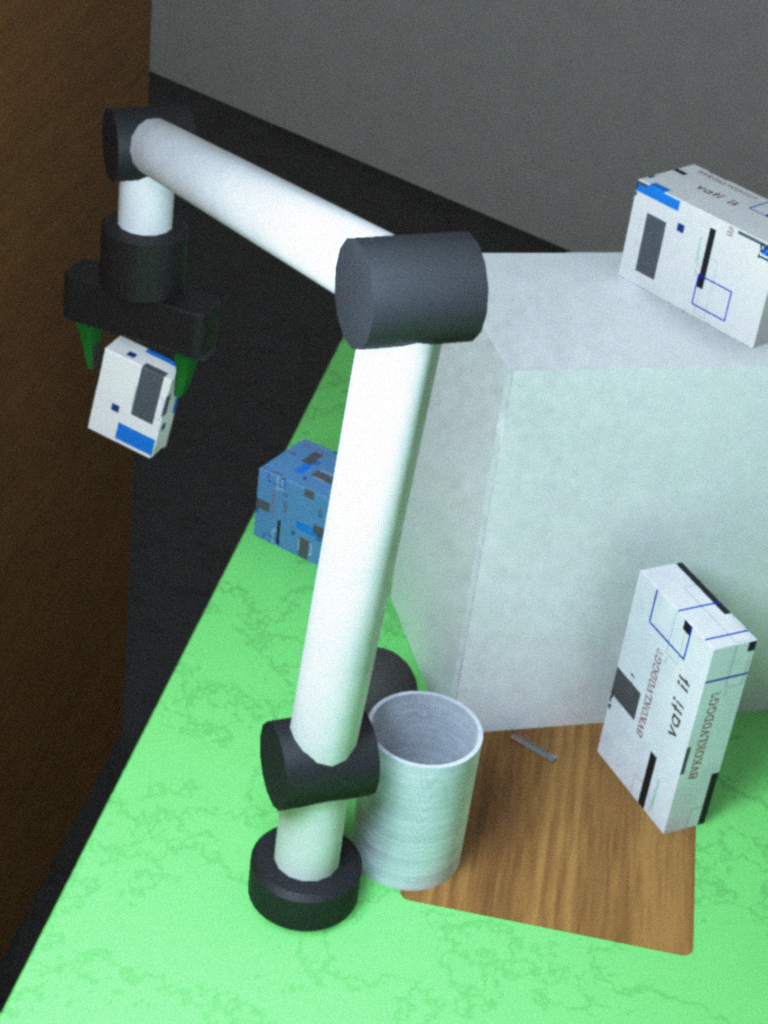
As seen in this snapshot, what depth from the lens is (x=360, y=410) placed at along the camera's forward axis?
0.957m

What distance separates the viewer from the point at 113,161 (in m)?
1.404

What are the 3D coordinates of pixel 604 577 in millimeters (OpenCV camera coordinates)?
(166, 49, 1332)

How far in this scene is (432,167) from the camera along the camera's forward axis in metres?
4.362

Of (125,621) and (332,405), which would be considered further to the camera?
(125,621)

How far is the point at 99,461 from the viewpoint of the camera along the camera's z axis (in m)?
2.199

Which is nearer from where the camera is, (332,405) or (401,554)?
(401,554)

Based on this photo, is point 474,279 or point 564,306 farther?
point 564,306

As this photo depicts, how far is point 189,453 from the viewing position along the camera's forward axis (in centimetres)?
326.7

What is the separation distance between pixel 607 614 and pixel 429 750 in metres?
0.186

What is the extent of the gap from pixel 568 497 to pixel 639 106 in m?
2.825

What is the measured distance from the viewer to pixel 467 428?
1.299 m

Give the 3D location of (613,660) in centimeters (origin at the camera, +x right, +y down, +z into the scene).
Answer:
(17.9, 11.6, 138.3)

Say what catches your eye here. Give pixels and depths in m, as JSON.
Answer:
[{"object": "box", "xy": [675, 696], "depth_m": 1.275}]

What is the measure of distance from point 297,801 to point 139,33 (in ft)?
3.761

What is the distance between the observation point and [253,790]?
4.297ft

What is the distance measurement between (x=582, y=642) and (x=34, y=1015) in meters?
0.497

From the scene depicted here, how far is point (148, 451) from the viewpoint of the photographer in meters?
1.556
